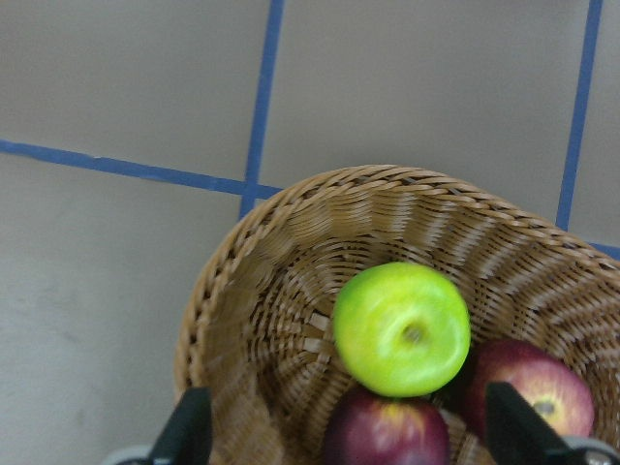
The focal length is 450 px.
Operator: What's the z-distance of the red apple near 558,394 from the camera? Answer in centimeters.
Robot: I'd estimate 26.1 cm.
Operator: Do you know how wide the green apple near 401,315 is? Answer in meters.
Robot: I'd say 0.079 m.
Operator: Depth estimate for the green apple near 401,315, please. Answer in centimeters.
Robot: Somewhere near 25.2 cm.
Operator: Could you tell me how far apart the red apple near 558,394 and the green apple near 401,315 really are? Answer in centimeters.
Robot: Roughly 10.5 cm in a straight line.
